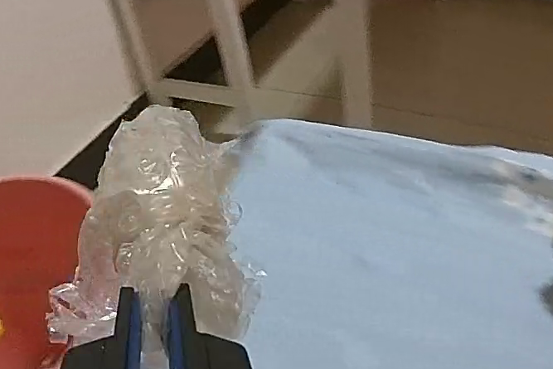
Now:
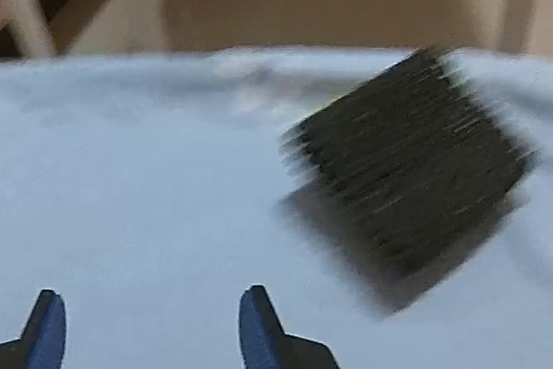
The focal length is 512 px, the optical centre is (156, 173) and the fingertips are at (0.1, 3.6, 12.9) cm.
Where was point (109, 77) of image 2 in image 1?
[390, 152]
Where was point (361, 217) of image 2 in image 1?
out of view
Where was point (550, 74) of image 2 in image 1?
out of view
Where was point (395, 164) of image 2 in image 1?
out of view
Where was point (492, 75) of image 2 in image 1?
out of view
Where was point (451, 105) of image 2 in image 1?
out of view
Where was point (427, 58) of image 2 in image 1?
out of view
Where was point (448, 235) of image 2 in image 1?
out of view
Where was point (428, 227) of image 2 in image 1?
out of view
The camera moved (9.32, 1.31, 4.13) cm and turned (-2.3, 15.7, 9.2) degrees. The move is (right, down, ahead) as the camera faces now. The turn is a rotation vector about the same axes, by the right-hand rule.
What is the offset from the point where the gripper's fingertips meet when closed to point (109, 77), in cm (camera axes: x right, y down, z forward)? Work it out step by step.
Same point in image 1: (390, 152)
Lens distortion: too large to triangulate
Depth ≈ 30.4 cm
Right of the camera = (x - centre x) * depth / focal length = (109 - 156) * 30.4 / 512 = -2.8 cm
Down from the camera = (y - centre y) * depth / focal length = (77 - 173) * 30.4 / 512 = -5.7 cm
From the fingertips = (right, down, depth) - fingertips = (-2.8, -5.7, 30.4) - (0.1, 3.6, 12.9) = (-2.9, -9.3, 17.5) cm
Would closing now pinch that exact spot? no
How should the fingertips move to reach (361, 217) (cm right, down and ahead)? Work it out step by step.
Same point in image 1: out of view, so can't triangulate
Depth ≈ 18.3 cm
Right of the camera ≈ 7.8 cm
Down from the camera ≈ 1.7 cm
From the fingertips = (right, down, depth) - fingertips = (7.8, 1.7, 18.3) - (0.1, 3.6, 12.9) = (7.7, -1.9, 5.4) cm
Would closing now pinch that exact spot? no
